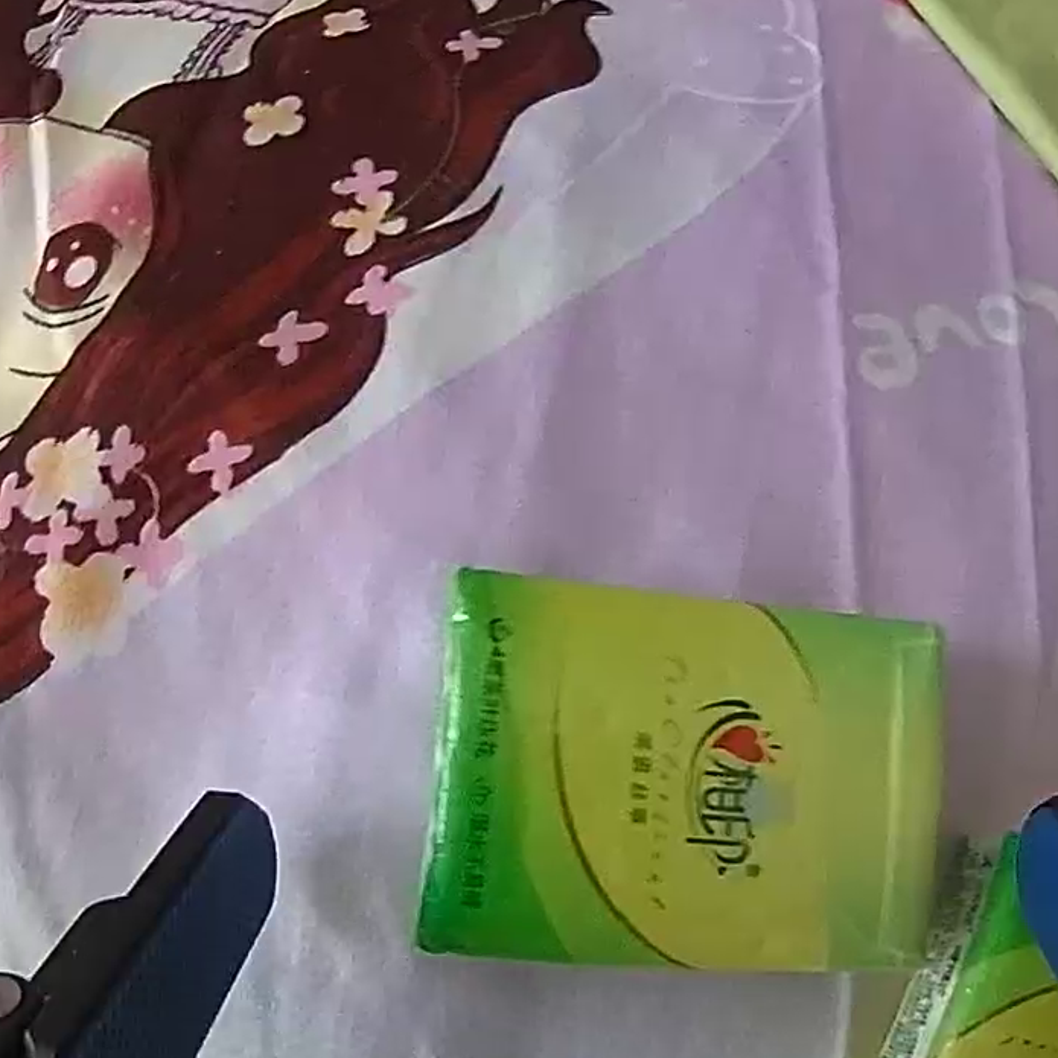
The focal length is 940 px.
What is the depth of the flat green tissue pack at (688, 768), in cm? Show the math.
Real size ≈ 4.5 cm
Edge pixels: (669, 966), (706, 598)
Size in the image = √((706 - 669)² + (966 - 598)²) = 370 px
Distance from the camera = focal length × real size / size in the image = 940 × 4.5 / 370 = 11.4 cm
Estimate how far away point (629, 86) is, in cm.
17.1
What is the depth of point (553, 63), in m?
0.171
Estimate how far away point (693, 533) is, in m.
0.143
